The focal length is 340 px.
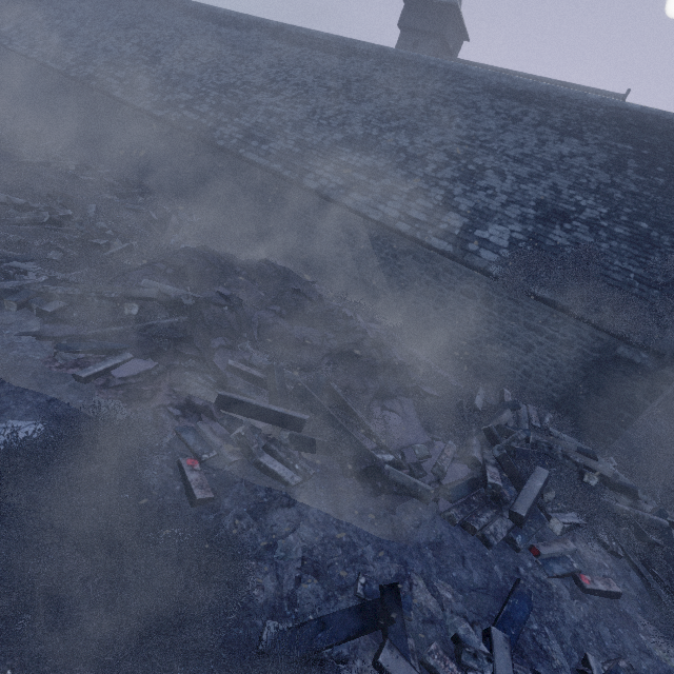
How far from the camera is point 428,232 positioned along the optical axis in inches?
397

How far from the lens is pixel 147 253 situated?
29.1ft

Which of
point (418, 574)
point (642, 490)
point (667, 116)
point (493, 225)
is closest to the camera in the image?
point (418, 574)

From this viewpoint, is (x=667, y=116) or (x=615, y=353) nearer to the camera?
(x=615, y=353)

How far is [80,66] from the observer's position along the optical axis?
59.5ft

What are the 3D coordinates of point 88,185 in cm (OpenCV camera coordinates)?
(-856, -522, 1163)

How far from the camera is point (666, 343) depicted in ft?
25.2

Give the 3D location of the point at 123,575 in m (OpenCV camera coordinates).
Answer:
(-1.81, 2.03, 2.86)

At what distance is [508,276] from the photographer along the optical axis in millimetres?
8703

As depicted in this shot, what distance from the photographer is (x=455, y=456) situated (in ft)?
19.9

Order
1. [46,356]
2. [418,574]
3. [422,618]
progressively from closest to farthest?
1. [422,618]
2. [418,574]
3. [46,356]

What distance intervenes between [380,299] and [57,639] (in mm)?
10068

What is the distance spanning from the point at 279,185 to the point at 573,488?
12275 mm

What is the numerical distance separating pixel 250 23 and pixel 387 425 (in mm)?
23522

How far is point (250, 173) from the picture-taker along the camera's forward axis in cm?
1305

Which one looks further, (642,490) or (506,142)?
(506,142)

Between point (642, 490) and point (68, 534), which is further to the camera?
point (642, 490)

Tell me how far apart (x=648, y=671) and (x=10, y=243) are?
12.4 m

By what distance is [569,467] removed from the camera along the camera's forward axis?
6.76 meters

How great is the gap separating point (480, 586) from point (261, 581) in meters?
2.83

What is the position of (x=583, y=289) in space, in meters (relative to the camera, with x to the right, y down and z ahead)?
(5.97, -1.16, 8.15)

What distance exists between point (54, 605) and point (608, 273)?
1171 cm

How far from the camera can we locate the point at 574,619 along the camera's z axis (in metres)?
4.38
